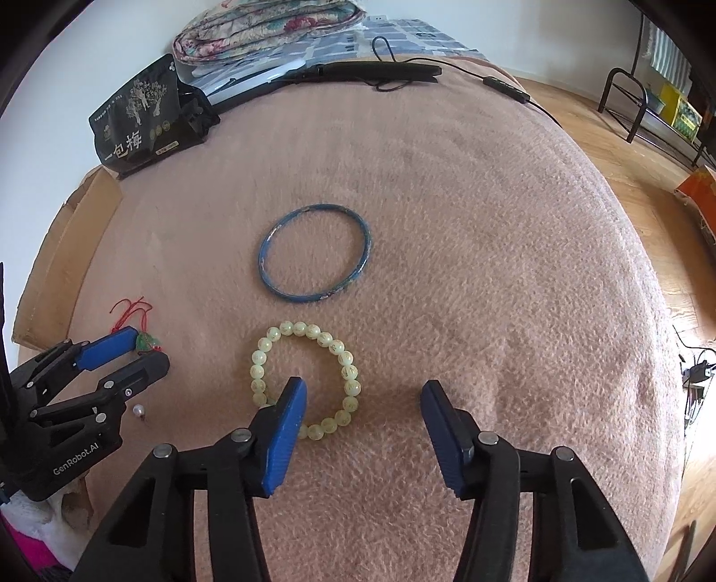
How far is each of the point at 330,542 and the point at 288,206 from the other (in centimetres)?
21.0

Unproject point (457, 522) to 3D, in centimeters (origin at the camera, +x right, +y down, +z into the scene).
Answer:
(4.6, 9.9, 9.5)

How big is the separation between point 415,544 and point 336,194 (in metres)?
0.215

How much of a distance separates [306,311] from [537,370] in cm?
12.8

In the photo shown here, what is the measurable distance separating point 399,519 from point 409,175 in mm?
211

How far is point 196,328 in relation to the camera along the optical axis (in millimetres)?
155

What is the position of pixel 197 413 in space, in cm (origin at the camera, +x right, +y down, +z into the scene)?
(-9.6, 6.0, 13.3)

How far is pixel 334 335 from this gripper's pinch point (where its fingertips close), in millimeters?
31

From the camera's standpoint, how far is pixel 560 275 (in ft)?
0.448

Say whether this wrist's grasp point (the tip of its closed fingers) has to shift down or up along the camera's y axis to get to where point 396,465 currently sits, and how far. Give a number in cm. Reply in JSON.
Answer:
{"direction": "down", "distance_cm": 3.4}

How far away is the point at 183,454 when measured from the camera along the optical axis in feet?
0.215

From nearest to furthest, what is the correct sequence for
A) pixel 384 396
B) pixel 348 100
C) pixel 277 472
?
pixel 277 472
pixel 384 396
pixel 348 100

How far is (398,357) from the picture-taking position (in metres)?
0.132

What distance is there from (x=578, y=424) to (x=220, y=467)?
160mm

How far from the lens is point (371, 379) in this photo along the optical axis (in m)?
0.130

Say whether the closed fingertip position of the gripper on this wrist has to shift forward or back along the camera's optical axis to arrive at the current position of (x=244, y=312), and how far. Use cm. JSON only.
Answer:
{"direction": "forward", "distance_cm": 2.5}

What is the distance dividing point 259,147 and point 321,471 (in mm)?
283

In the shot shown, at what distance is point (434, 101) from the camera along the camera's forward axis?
0.233m

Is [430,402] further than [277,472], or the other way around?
[430,402]

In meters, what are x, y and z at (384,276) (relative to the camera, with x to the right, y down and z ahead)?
(0.013, -0.019, 0.150)

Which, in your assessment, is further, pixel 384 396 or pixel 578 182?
pixel 578 182

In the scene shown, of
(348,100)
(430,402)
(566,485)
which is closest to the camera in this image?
(566,485)

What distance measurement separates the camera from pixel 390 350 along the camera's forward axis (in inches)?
5.28

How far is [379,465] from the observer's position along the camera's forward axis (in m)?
0.113

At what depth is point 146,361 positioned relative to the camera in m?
0.130

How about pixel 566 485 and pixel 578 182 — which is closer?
pixel 566 485

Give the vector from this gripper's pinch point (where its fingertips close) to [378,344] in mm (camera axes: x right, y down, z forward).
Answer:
(8, -20, 7)
